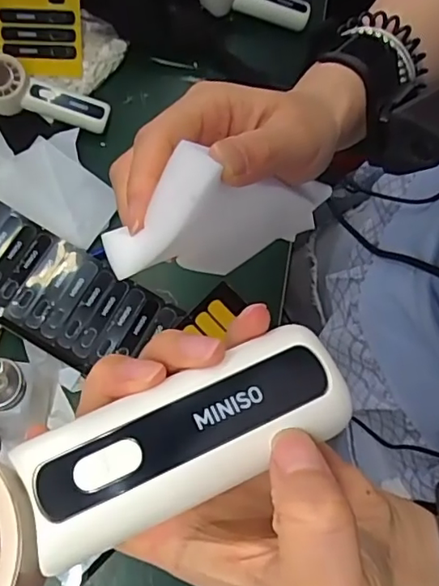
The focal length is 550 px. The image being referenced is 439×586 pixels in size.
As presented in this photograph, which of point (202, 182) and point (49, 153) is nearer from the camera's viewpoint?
point (202, 182)

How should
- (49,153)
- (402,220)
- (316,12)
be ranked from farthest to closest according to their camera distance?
1. (316,12)
2. (49,153)
3. (402,220)

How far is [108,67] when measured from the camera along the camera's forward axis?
0.680 meters

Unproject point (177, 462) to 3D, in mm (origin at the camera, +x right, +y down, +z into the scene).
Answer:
(-12, 48, 160)

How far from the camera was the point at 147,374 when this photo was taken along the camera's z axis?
6.78 inches

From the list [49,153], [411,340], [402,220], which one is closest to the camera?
[411,340]

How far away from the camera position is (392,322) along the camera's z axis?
1.452 ft

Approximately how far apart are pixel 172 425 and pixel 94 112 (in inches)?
21.87

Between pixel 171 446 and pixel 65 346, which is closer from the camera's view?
pixel 171 446

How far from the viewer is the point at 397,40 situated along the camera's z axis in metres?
0.311

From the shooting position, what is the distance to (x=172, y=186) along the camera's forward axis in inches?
7.65

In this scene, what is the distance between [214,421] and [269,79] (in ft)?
2.248

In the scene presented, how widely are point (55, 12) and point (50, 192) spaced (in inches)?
8.94

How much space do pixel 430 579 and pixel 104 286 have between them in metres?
0.431

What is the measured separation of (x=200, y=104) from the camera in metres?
0.228

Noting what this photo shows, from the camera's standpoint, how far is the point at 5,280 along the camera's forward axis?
55.6 cm

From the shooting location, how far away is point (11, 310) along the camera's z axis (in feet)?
1.807

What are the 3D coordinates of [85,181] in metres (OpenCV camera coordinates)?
(-0.152, -0.127, 0.604)

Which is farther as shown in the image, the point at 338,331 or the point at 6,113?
the point at 6,113

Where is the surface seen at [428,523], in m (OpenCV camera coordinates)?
(0.081, 0.090, 0.233)

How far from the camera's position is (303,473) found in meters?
0.155

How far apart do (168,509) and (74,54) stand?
0.624 m

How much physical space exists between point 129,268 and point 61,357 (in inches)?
14.98
